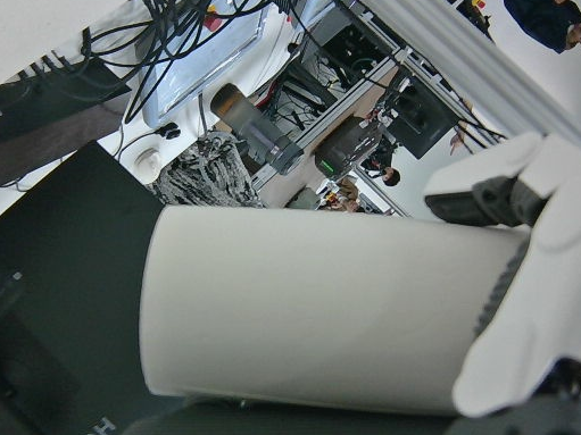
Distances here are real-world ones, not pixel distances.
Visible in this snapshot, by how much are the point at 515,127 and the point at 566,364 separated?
21.82 inches

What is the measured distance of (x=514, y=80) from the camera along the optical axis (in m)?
0.585

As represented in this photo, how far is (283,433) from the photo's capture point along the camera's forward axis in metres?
0.096

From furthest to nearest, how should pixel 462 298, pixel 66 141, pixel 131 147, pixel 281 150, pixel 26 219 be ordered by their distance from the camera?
pixel 281 150 > pixel 131 147 > pixel 66 141 > pixel 26 219 > pixel 462 298

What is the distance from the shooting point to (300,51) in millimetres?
1286

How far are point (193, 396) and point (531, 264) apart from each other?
7.1 cm

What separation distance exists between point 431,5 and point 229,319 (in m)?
0.579

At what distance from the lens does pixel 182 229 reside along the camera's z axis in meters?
0.111

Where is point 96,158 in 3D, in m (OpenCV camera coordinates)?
(-0.239, -0.073, 0.652)

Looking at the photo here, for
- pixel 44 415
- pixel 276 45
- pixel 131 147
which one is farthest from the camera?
pixel 276 45

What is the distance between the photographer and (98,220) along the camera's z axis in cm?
62.4

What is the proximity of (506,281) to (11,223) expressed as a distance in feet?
2.086

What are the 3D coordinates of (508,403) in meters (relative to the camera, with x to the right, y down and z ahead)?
(0.034, 0.029, 0.081)

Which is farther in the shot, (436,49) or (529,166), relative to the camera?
(436,49)

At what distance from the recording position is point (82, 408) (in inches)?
22.28

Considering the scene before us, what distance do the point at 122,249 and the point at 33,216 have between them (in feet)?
0.374

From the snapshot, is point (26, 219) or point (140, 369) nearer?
point (140, 369)

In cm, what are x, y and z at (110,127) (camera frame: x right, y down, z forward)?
(-24.9, -12.4, 73.6)

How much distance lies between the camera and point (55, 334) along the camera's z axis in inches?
22.96

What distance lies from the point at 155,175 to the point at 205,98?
198mm

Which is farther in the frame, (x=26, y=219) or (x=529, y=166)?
(x=26, y=219)

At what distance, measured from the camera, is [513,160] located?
0.354 ft

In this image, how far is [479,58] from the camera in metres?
0.589
